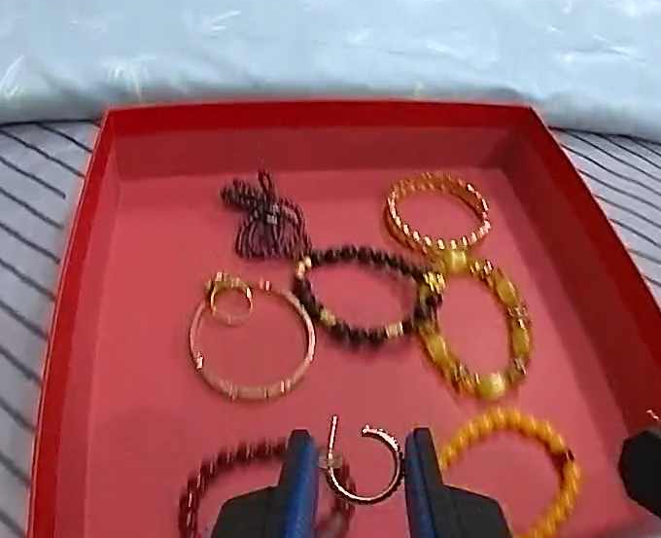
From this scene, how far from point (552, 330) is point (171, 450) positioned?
0.593 feet

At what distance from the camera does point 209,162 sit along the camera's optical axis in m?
0.32

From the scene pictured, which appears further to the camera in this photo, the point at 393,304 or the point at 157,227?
the point at 157,227

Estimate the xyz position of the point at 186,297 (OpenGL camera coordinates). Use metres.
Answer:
(-0.066, -0.013, -0.270)

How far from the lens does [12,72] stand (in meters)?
0.33

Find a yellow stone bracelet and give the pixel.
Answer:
[480, 331]

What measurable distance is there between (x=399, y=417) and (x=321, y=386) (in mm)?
35

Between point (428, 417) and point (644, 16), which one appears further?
point (644, 16)

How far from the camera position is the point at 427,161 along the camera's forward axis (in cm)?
34.1

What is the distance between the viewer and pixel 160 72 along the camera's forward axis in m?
0.34

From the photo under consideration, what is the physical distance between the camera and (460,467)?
219mm

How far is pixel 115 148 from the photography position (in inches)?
11.91

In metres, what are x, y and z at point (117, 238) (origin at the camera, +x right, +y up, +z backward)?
(-0.108, 0.016, -0.290)

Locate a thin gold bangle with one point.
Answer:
(252,340)

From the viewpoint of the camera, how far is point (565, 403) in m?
0.24

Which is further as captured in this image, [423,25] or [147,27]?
[423,25]

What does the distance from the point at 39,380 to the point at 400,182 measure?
0.706ft

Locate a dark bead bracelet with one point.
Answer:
(364,296)

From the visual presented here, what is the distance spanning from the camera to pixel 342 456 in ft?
0.72

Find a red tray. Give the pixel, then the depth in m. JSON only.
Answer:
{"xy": [601, 253], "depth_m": 0.261}

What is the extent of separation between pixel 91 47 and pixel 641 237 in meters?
0.36

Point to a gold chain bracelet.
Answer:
[436,214]
